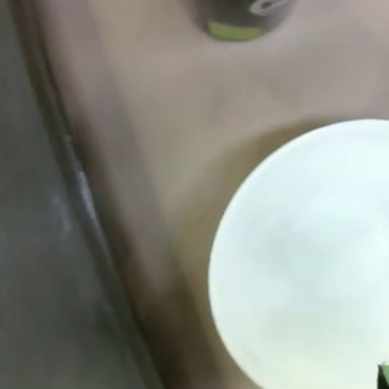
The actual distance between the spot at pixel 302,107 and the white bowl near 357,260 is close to 7 centimeters.
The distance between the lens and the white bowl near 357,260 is 20 centimeters.
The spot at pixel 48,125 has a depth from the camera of 20 centimeters.
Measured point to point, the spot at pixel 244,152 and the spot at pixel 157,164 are 4 centimeters apart.
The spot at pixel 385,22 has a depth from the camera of 20 centimeters.
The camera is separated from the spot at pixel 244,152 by 21 centimeters.
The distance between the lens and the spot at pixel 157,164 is 20 centimeters.
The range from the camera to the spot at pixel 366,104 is 21 centimeters.
